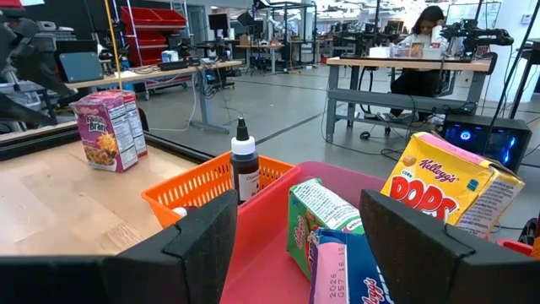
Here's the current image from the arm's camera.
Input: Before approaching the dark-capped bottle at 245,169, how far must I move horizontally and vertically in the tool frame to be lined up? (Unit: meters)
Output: Left: 0.041 meters, down: 0.073 meters.
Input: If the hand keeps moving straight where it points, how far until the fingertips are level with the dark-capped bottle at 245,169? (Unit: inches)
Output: Around 7.7 inches.
